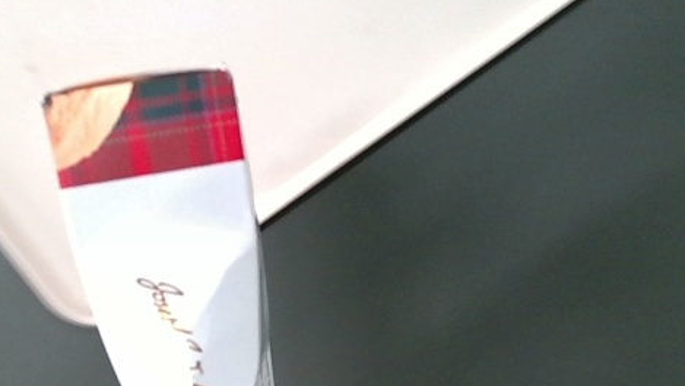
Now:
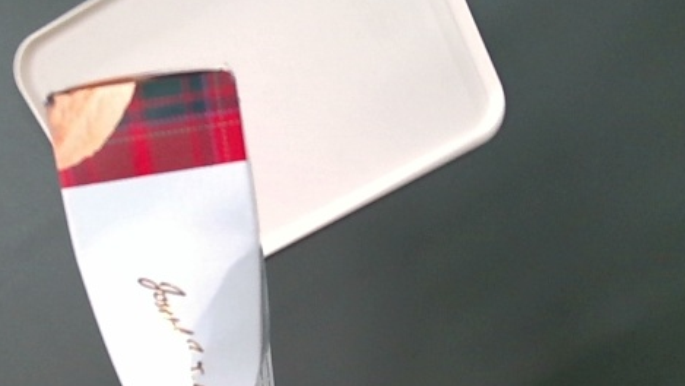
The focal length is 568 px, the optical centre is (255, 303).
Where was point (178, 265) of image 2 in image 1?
moved
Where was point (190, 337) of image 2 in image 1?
moved
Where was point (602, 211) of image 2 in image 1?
out of view
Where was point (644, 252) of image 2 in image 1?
out of view
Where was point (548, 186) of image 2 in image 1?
out of view
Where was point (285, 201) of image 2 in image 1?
[288, 137]
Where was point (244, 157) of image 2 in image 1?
moved
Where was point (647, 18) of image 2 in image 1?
out of view
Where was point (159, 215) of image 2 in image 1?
moved
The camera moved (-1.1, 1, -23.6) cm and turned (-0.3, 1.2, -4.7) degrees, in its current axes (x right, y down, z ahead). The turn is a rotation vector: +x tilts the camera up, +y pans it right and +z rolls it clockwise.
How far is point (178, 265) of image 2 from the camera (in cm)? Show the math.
Match in image 1: it moved, so can't triangulate
Depth ≈ 11.1 cm
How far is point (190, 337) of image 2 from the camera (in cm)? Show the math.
Match in image 1: it moved, so can't triangulate
Depth ≈ 11.3 cm
